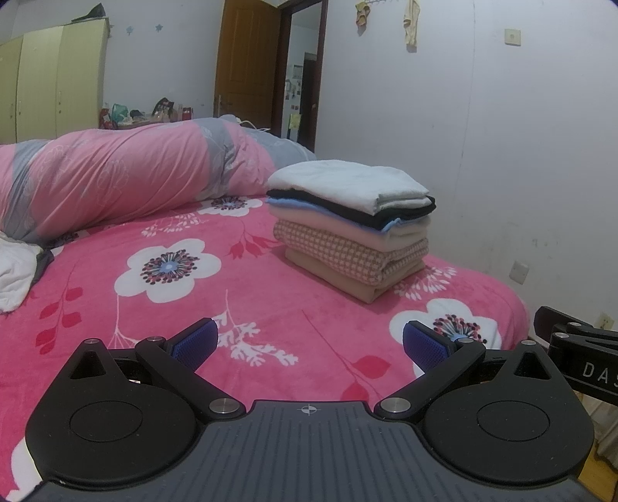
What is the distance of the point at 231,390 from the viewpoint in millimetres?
323

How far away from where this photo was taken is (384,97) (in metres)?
1.487

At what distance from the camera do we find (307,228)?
575 mm

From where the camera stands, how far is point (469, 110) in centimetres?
108.8

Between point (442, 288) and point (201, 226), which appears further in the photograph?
point (201, 226)

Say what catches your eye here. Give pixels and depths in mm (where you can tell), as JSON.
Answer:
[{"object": "white cloth", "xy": [15, 270]}, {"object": "bed", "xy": [294, 308], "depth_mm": 494}]

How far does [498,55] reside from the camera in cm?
86.0

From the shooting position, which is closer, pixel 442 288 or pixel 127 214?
pixel 442 288

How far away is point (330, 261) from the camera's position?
543 mm

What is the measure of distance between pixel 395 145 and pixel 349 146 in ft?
1.317

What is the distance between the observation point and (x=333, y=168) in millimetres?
600

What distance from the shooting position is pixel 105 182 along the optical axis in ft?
1.995

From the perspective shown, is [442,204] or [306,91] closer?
[442,204]

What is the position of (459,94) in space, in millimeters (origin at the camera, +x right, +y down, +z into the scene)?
(717, -771, 1100)

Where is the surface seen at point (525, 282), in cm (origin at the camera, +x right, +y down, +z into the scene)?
(96.8, 12.5, 104.3)

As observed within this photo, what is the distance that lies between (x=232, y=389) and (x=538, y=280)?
4.212ft

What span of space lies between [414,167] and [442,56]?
64.1 centimetres

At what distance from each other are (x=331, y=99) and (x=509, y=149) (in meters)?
1.313
